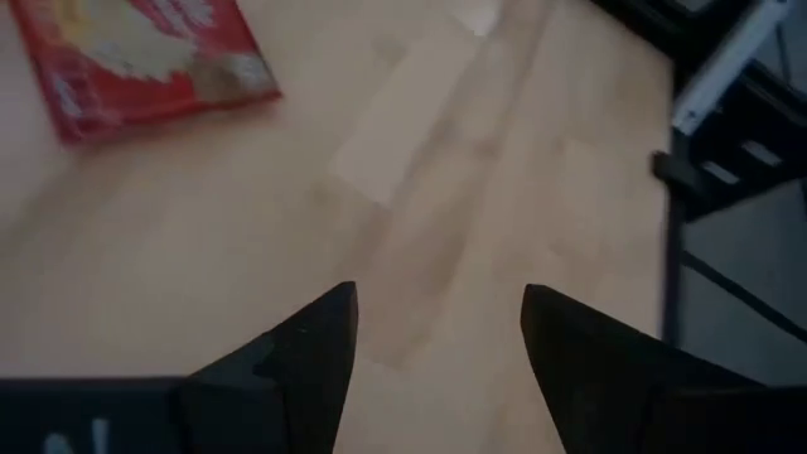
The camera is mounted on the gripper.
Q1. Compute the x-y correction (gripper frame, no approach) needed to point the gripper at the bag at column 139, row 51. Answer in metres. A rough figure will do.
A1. Go 0.14 m to the left and 0.07 m up.

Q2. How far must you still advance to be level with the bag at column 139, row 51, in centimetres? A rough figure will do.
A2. Roughly 12 cm.

